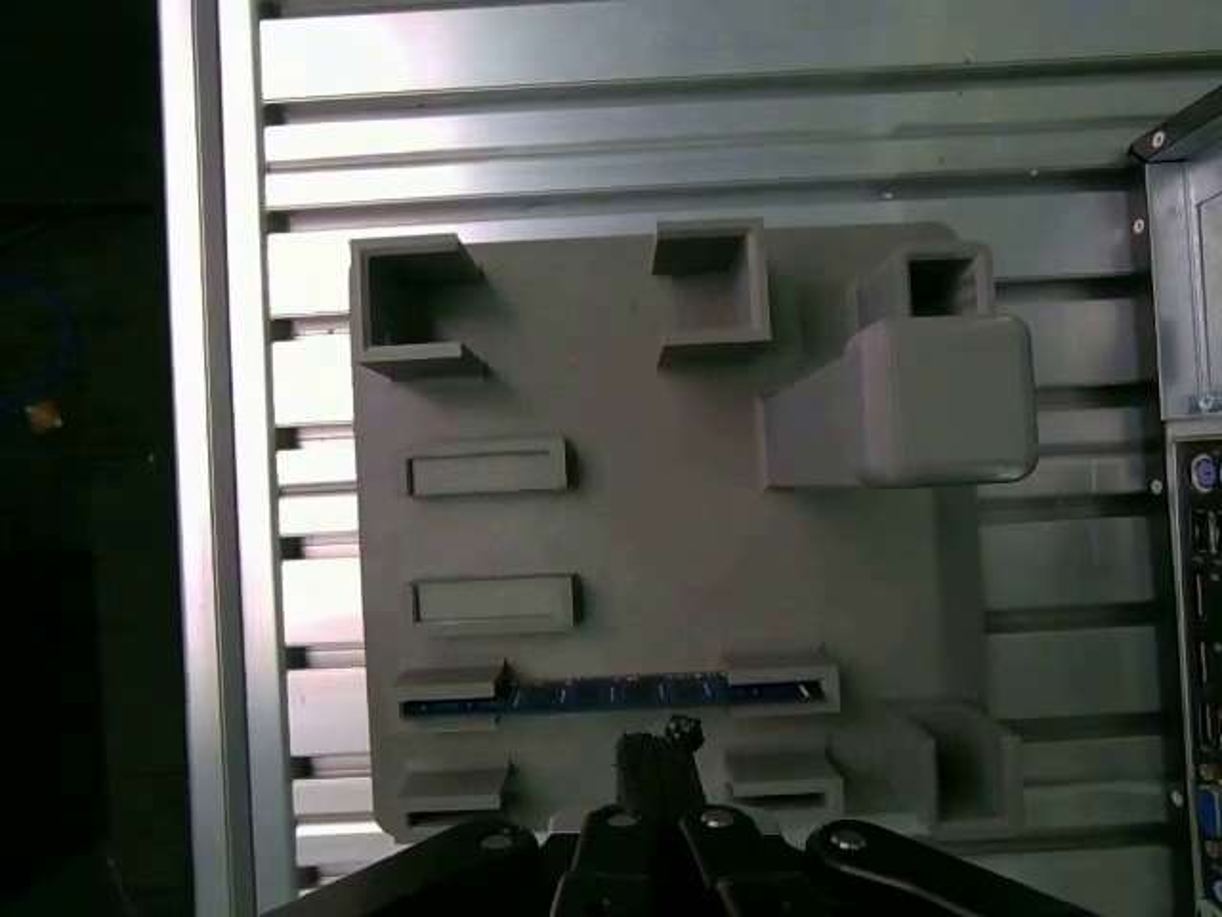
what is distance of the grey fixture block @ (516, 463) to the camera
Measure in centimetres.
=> About 26 centimetres.
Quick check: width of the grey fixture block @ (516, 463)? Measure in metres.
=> About 0.02 metres.
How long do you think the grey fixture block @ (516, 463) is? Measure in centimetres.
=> About 5 centimetres.
